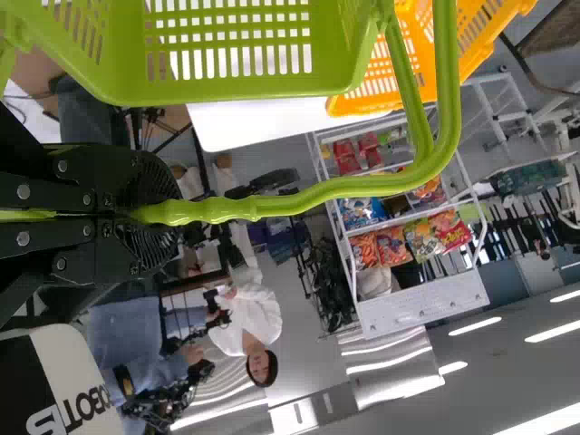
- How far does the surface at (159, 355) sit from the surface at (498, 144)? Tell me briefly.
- Around 4.17 metres.
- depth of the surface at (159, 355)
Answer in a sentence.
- I'd estimate 1.22 metres.
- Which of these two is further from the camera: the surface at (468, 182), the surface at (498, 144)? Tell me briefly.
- The surface at (498, 144), by depth.
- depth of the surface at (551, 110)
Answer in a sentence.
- I'd estimate 3.28 metres.
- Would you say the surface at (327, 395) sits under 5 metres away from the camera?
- Yep.
